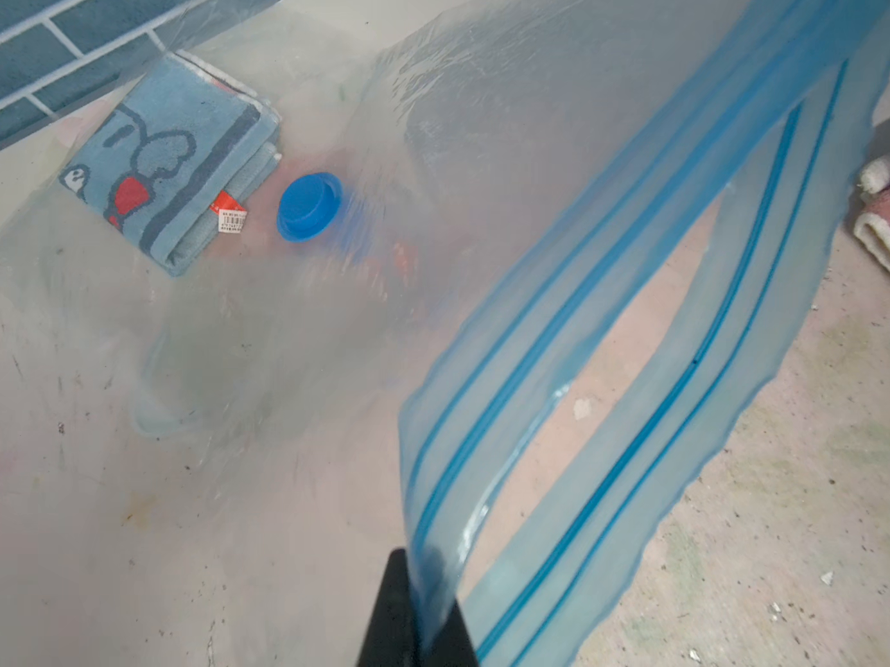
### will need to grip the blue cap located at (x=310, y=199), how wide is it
Roughly 4.0 centimeters.

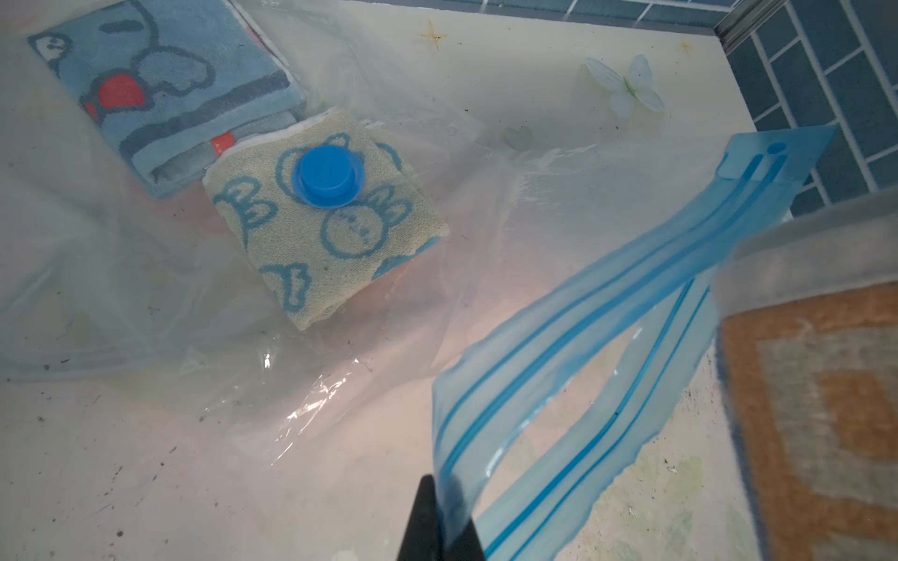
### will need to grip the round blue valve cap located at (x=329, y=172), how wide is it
Roughly 5.0 centimeters.

